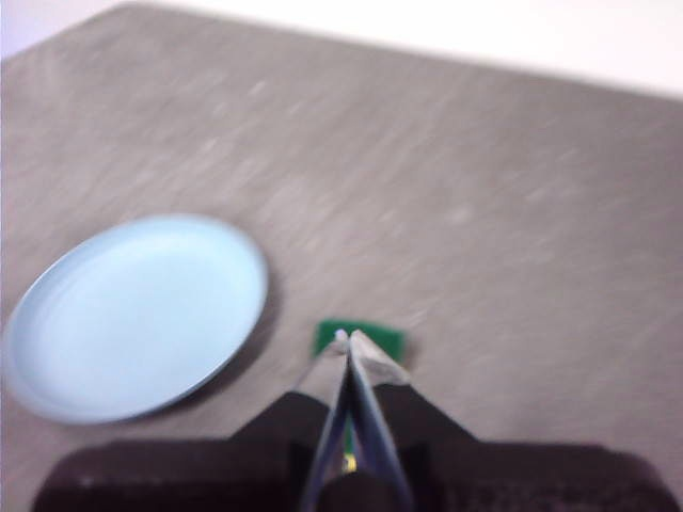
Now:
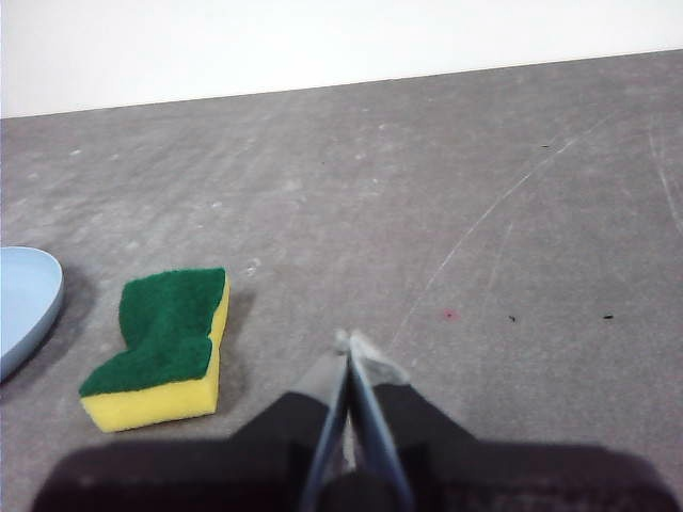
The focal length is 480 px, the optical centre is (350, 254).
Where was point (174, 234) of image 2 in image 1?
[348, 242]
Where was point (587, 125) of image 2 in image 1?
out of view
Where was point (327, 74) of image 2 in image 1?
[520, 53]
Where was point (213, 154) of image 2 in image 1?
[388, 138]
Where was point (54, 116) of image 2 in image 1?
[234, 20]
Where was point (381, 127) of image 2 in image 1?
[566, 157]
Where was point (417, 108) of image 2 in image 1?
[611, 139]
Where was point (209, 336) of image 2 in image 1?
hidden
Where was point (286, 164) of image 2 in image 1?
[459, 181]
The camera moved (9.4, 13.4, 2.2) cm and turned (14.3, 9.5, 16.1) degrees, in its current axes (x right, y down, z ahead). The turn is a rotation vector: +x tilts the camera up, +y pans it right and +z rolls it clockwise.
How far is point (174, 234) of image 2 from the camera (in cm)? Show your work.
Same point in image 1: (348, 242)
Lens distortion: small
Without the rotation = (348, 242) rotated by (-14.3, -9.5, -16.1) degrees = (281, 376)
Shift in y = 376 - 234 = 142 px
Pixels from centre = 376 - 254 = 122 px
Depth = (focal length * move down - pixels from centre * move ahead) / shift = (480 * 13.4 - 122 * 2.2) / 142 = (6432 - 268.4) / 142 = 6163.6 / 142 = 43.4 cm
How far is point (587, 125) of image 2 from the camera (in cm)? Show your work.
Same point in image 1: out of view, so can't triangulate
Estimated depth ~ 49.8 cm
